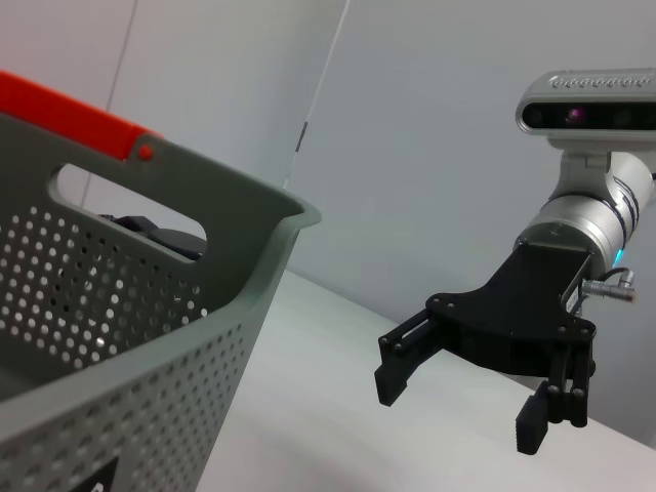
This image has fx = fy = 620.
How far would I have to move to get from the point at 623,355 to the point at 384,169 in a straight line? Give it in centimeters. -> 37.4 cm
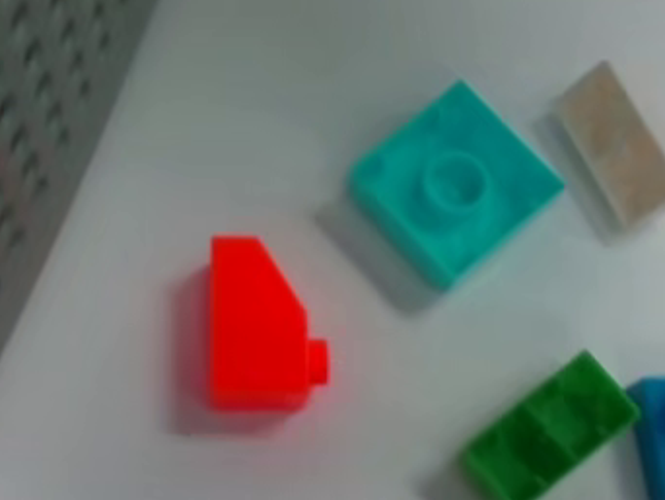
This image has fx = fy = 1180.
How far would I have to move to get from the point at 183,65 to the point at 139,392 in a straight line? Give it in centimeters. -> 7.3 cm
